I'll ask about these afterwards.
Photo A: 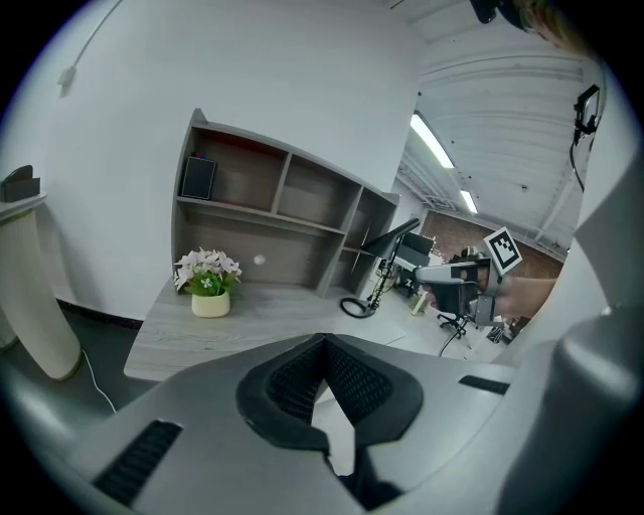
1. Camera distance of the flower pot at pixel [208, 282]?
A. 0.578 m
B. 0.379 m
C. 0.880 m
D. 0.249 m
B.
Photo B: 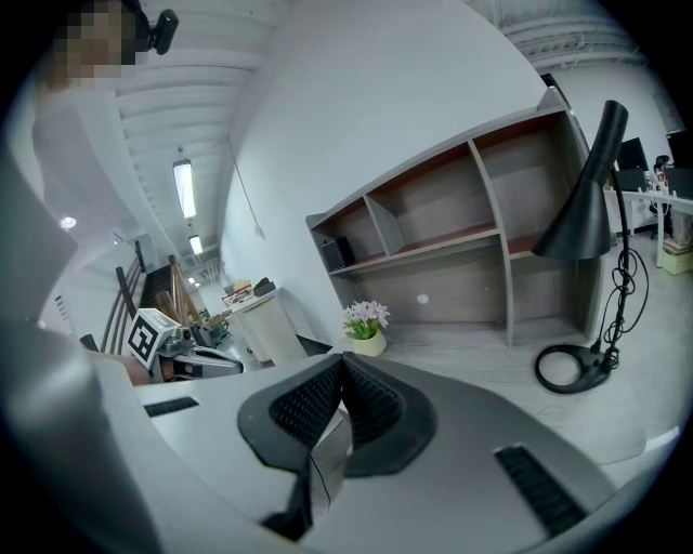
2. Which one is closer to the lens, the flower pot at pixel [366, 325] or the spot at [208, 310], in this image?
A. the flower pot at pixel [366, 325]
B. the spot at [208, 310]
A.
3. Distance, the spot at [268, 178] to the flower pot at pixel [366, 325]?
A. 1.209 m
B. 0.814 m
A.
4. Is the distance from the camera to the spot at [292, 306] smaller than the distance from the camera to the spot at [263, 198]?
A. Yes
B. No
B.
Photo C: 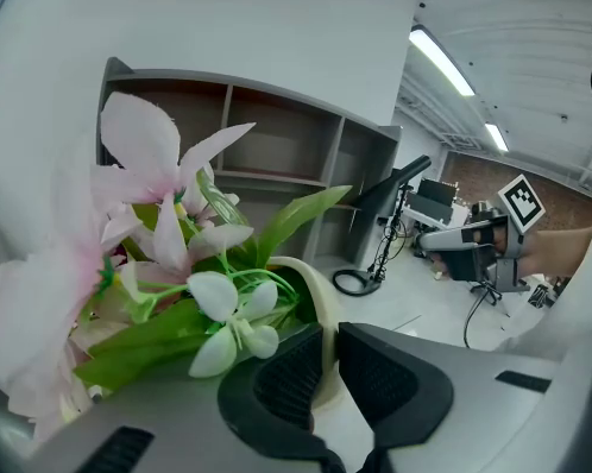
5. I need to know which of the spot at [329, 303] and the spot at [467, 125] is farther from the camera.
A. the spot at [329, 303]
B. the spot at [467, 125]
B.
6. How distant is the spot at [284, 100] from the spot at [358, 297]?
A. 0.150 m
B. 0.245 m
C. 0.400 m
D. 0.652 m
D.
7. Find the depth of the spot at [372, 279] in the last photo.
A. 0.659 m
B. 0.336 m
A.
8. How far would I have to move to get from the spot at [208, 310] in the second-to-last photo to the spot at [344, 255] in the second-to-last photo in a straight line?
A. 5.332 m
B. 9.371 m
A.
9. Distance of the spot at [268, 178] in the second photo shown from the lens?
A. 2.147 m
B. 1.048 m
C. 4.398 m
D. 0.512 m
B.
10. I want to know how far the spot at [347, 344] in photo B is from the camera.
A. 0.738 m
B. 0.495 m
A.
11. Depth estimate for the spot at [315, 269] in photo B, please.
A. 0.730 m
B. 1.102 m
B.
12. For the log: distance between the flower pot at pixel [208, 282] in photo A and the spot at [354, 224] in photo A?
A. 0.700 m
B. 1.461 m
A.
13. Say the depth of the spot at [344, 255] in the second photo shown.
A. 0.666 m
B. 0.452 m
A.
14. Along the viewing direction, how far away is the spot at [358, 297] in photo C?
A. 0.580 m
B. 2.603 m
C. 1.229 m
A.
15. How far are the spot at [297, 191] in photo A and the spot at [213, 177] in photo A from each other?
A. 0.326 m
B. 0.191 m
A.
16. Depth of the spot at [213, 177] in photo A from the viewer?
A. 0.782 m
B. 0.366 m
B.
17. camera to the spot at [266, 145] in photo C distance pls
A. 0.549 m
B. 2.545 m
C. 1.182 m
A.
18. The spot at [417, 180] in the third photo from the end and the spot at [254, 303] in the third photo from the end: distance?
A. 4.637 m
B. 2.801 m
A.
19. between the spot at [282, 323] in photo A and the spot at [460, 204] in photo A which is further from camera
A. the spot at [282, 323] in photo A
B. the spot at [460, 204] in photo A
B.
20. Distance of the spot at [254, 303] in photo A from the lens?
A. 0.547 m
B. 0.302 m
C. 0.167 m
A.
